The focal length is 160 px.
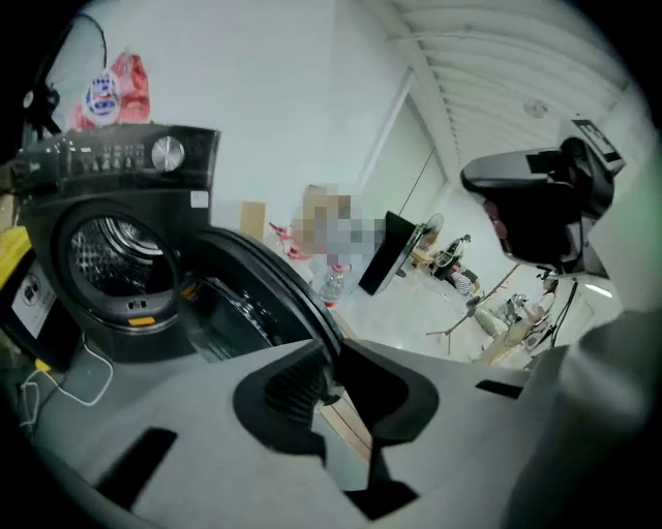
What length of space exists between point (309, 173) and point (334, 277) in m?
0.92

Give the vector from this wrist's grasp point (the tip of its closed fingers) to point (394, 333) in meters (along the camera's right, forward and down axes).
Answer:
(0.644, 1.343, 0.660)

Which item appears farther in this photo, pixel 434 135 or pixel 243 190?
pixel 434 135

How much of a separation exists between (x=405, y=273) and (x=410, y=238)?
4.926ft

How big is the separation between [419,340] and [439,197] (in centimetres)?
398.4

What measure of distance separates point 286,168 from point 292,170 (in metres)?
0.06

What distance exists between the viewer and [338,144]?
1.19 m

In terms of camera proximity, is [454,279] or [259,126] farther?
[454,279]

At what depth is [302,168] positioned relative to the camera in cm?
116.3

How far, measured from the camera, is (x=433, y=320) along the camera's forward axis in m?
1.79

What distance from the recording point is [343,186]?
1.55 meters

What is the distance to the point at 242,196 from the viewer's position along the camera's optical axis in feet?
3.31

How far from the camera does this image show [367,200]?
207.3 centimetres

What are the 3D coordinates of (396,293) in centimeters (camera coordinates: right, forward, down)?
(94.2, 211.1, 43.4)

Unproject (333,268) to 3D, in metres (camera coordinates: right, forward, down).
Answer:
(0.020, 1.100, 0.032)

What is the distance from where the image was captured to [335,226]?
1.38 metres

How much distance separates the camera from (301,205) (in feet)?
4.53

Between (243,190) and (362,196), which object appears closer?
(243,190)

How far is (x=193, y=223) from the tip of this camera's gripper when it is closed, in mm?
436

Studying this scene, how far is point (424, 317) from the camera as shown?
71.04 inches

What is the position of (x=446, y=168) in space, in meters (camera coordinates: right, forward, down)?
(2.801, 2.926, -2.307)

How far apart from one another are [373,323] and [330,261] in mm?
839

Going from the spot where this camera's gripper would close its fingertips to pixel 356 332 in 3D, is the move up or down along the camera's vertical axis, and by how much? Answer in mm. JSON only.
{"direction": "down", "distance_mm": 572}

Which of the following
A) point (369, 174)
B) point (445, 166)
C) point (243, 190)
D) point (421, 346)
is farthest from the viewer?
point (445, 166)

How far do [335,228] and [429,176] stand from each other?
2.96m

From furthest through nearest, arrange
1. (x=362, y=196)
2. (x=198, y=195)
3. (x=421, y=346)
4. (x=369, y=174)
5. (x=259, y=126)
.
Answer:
1. (x=362, y=196)
2. (x=369, y=174)
3. (x=421, y=346)
4. (x=259, y=126)
5. (x=198, y=195)

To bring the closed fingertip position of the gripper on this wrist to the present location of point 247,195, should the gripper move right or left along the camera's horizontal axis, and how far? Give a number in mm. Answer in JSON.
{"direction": "left", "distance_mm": 627}
